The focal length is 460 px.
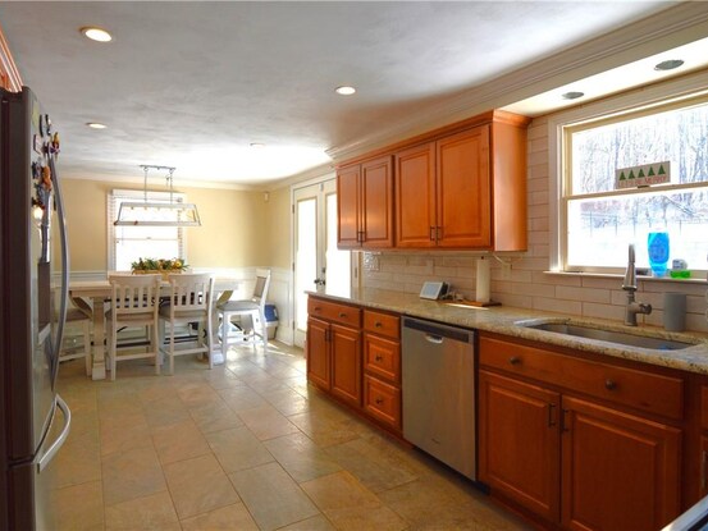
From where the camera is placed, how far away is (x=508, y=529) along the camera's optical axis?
2.14 m

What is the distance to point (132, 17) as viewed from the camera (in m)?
1.98

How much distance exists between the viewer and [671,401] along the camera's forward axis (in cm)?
161

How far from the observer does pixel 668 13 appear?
187cm

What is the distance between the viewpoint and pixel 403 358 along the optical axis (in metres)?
2.95

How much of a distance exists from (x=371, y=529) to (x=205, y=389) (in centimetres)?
258

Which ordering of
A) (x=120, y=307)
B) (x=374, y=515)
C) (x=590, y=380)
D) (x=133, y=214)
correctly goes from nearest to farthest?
(x=590, y=380), (x=374, y=515), (x=120, y=307), (x=133, y=214)

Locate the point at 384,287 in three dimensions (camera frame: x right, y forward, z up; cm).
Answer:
(28, 423, -20)

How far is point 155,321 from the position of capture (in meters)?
4.80

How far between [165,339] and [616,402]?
554cm

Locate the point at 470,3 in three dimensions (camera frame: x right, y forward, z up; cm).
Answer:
(47, 186, 106)

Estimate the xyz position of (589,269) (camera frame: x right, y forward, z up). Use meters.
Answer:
(1.36, 2.64, -0.02)

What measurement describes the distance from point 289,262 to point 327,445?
3.45 metres

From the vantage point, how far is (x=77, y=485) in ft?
8.49

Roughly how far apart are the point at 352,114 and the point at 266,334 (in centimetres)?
365

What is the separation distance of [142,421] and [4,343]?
2407 mm

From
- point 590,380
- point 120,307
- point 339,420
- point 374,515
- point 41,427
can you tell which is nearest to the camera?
point 41,427

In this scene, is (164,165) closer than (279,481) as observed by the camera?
No

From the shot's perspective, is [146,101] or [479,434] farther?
[146,101]

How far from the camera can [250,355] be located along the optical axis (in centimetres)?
563

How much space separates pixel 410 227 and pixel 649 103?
1.65 meters

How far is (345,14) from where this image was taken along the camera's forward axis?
1949 mm

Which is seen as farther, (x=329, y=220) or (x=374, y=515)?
(x=329, y=220)
